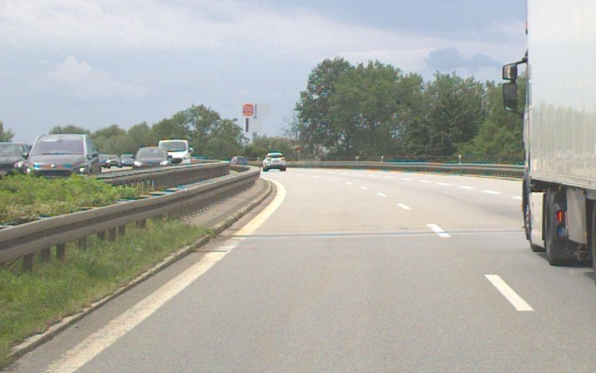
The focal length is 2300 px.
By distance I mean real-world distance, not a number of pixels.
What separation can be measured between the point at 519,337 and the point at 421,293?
6483mm

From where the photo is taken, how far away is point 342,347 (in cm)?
1864

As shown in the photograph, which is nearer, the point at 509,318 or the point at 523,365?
the point at 523,365

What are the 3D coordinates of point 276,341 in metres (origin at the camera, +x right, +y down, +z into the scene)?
(-0.18, 1.29, 19.46)

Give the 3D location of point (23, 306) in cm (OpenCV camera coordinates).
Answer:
(-248, 108, 2092)

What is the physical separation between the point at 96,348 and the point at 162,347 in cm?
57

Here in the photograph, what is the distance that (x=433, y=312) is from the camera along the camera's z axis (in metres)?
22.3

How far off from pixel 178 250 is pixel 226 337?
12.4 metres

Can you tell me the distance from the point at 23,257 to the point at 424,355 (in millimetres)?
4378

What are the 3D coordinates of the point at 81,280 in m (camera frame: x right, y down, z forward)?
(-2.27, 0.98, 24.31)

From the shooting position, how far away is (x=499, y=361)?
1734cm

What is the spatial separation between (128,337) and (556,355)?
13.4 feet

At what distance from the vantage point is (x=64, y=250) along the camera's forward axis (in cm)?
2269

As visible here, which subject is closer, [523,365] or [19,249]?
[523,365]

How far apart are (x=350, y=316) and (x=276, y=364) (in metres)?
5.03

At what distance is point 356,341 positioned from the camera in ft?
63.1

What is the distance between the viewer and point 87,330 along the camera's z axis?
20118mm

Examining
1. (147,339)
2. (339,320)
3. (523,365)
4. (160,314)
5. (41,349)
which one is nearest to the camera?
(523,365)

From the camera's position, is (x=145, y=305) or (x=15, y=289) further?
(x=145, y=305)

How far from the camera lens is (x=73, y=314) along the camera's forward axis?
69.0 ft

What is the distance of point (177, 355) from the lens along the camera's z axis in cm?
1807

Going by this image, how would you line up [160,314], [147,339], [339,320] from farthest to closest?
[160,314] → [339,320] → [147,339]

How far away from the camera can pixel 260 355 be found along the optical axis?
58.9 feet
